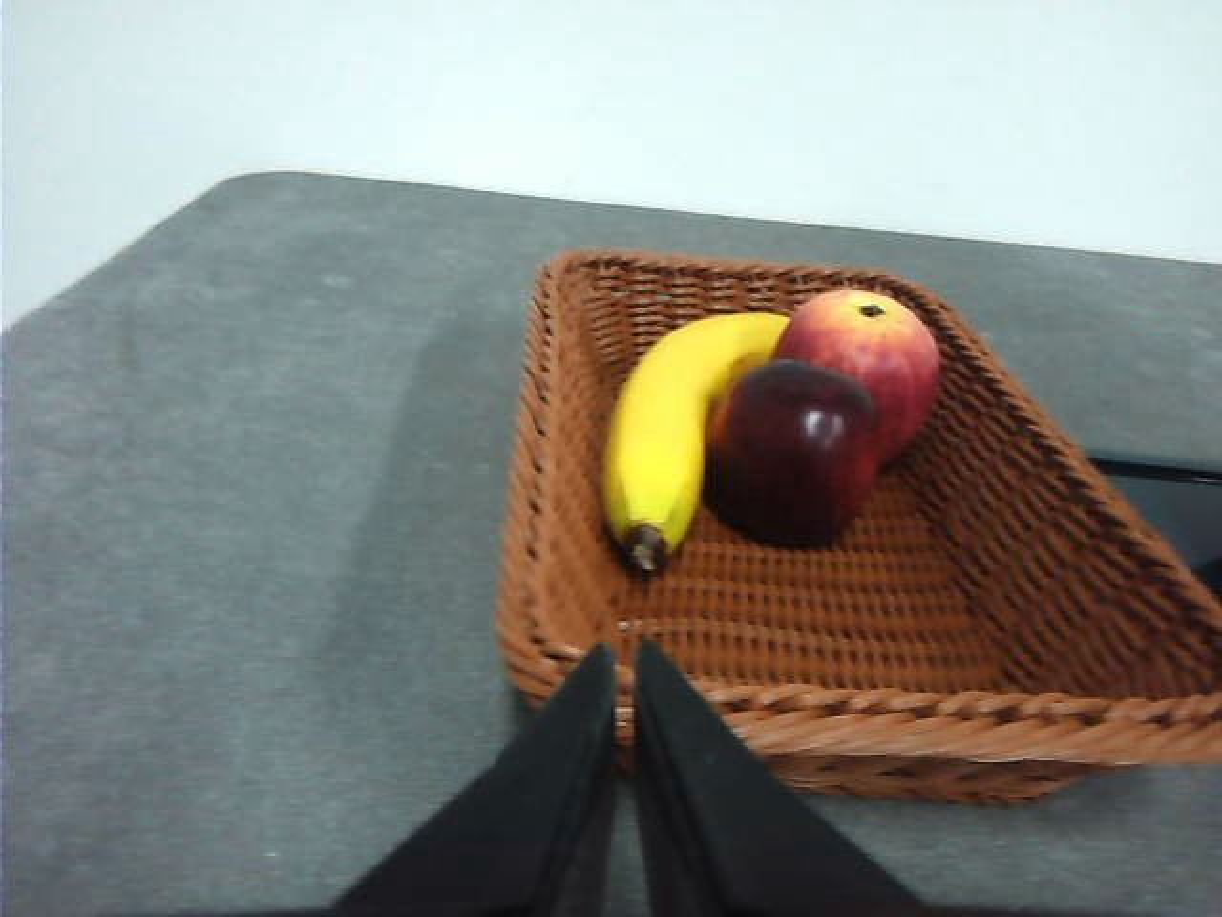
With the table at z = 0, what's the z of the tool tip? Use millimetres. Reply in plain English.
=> The drop is 115 mm.
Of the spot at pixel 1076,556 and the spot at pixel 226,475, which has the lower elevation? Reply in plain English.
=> The spot at pixel 226,475 is lower.
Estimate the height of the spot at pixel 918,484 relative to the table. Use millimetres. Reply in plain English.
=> It's 15 mm up.
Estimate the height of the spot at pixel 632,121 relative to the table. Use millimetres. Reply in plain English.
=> It's 66 mm up.
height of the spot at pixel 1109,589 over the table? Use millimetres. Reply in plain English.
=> Its height is 48 mm.
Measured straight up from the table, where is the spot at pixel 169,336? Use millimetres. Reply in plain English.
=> It's 0 mm up.
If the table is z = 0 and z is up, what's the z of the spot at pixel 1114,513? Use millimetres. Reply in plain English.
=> Its height is 63 mm.
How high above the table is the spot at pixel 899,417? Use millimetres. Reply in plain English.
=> It's 47 mm up.
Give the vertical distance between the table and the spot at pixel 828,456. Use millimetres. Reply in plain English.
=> It's 53 mm up.
